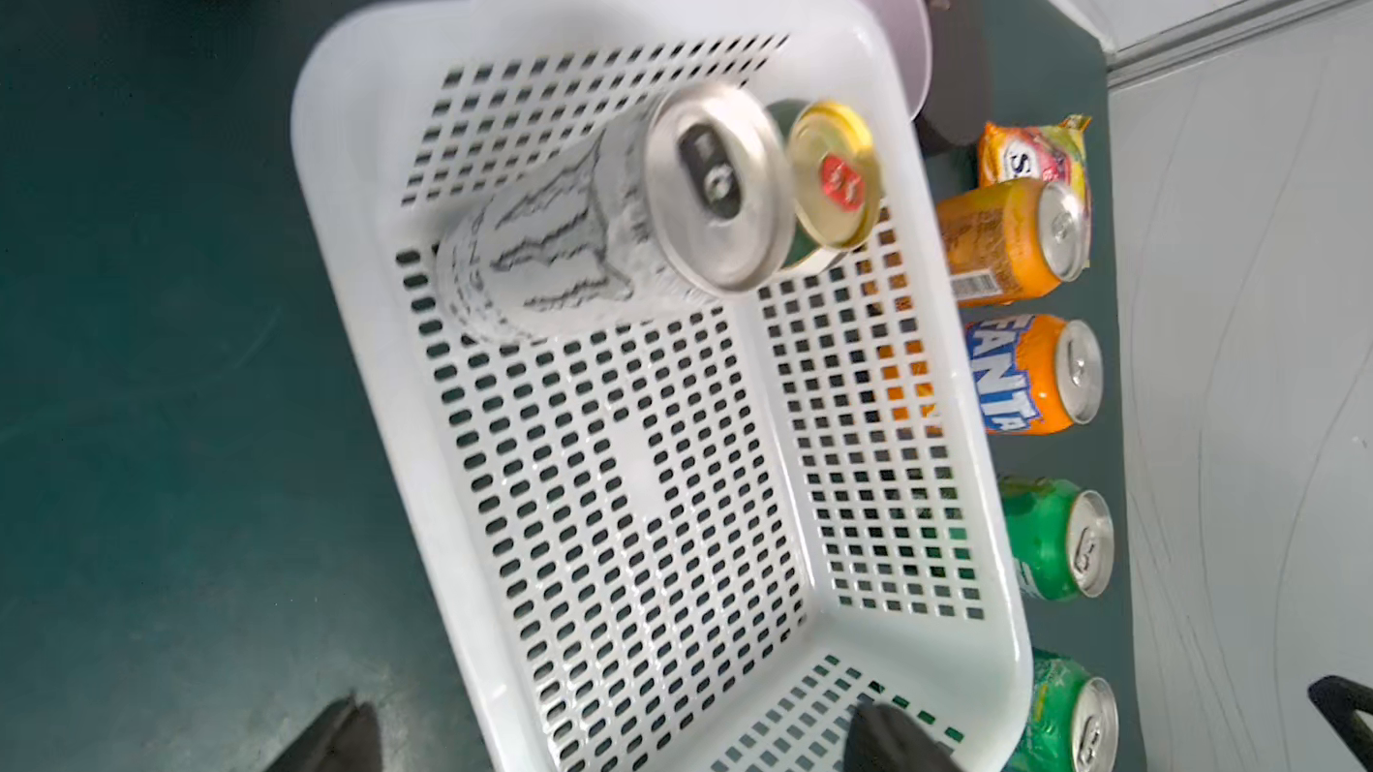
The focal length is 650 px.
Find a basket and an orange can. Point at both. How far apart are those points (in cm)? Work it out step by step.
Basket: pixel (705, 498), depth ≈ 32.6 cm
Orange can: pixel (1015, 228), depth ≈ 38.2 cm
Gap in the image plane ≈ 23.5 cm
Depth gap = 38.2 - 32.6 = 5.6 cm
Total distance = sqrt(gap in the image plane^2 + depth gap^2) = sqrt(23.5^2 + 5.6^2) = 24.2 cm
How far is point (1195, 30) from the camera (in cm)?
65.9
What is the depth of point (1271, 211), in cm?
61.3
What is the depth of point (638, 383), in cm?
31.2
